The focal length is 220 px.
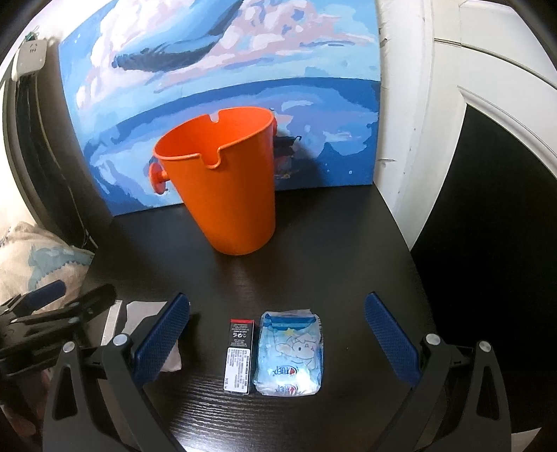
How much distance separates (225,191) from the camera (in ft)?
0.586

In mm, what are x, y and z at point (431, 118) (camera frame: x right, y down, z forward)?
(236, -170, 242)

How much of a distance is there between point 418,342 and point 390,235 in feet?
0.709

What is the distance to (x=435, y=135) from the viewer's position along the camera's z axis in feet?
0.815

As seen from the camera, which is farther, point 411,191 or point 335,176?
point 411,191

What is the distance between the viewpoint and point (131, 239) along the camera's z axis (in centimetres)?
30.0

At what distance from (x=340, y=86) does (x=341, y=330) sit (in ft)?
0.919

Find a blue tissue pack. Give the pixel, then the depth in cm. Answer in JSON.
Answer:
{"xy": [290, 353], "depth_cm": 16.0}

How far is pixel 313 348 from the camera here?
164 mm

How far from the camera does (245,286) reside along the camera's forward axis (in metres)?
0.228

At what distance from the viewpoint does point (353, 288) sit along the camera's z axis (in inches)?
8.37

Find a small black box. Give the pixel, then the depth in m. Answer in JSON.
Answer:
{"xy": [238, 354], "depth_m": 0.158}

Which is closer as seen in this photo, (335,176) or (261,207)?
(261,207)

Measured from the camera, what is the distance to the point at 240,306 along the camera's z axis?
8.32 inches

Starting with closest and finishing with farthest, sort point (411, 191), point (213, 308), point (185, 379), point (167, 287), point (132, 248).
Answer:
1. point (185, 379)
2. point (213, 308)
3. point (167, 287)
4. point (132, 248)
5. point (411, 191)

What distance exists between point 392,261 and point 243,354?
190 mm

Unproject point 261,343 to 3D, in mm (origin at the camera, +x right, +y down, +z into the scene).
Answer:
(-15, 103, 170)

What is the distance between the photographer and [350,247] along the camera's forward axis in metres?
0.248

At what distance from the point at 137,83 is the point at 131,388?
33.1cm

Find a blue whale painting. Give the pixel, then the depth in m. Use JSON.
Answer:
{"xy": [225, 84], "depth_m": 0.223}
